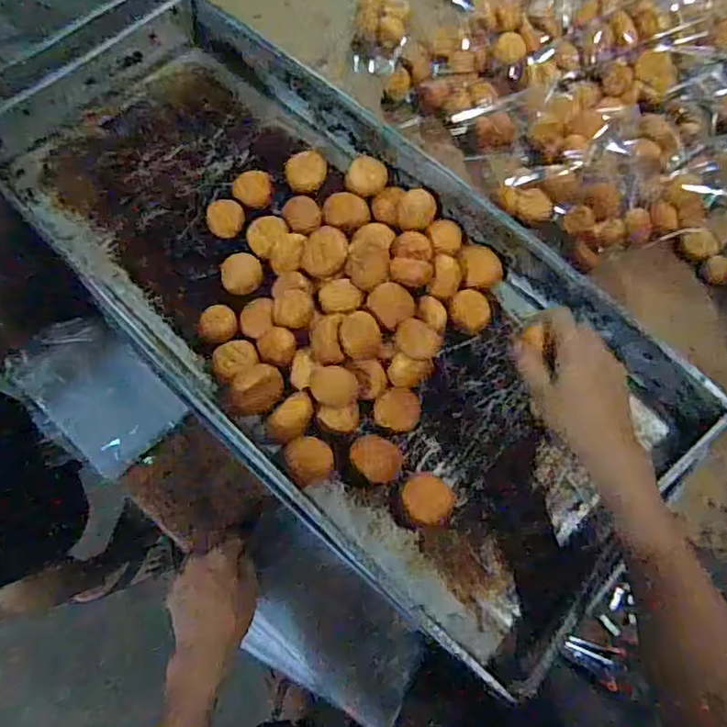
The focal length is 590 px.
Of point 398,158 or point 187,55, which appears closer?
point 398,158

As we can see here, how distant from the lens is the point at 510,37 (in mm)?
937

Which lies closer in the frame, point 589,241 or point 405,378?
point 405,378

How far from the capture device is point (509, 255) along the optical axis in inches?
26.79

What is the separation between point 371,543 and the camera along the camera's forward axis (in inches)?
23.03

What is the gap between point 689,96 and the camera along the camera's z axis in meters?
0.901

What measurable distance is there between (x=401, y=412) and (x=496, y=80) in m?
0.611

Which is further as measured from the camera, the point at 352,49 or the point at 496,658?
the point at 352,49

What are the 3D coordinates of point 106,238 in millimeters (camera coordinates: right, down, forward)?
(-310, -151, 711)

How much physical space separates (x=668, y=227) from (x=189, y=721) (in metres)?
0.854

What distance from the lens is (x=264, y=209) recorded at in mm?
718

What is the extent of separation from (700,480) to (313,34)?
0.920 meters

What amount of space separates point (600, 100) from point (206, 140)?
23.96 inches

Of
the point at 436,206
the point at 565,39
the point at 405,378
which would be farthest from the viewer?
the point at 565,39

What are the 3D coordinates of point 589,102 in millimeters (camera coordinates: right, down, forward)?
(356, -410, 927)

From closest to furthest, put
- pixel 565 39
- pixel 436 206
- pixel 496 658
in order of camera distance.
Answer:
pixel 496 658 → pixel 436 206 → pixel 565 39

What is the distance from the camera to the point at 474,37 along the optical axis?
96.4 centimetres

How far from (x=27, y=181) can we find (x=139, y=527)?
446 millimetres

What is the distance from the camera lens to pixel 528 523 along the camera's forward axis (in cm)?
60.7

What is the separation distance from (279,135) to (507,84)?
40.3cm

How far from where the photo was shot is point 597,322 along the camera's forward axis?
2.108 ft

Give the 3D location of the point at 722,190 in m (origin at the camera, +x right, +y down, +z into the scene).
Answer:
(0.510, -0.245, 0.838)

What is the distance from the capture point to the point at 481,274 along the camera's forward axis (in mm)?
686
